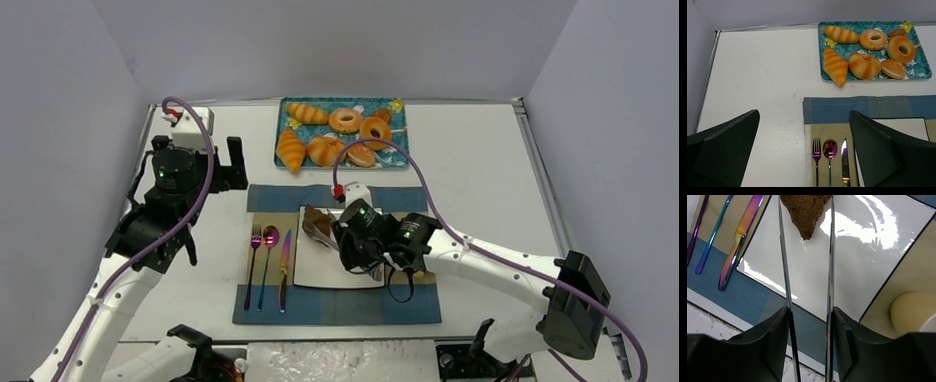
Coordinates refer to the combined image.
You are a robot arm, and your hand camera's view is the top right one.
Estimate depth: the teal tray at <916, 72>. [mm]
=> 522 mm
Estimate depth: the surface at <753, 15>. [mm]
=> 559 mm
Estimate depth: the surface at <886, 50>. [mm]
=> 553 mm
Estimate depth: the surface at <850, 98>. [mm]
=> 481 mm
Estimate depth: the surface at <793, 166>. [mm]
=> 407 mm
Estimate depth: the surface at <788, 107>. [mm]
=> 471 mm
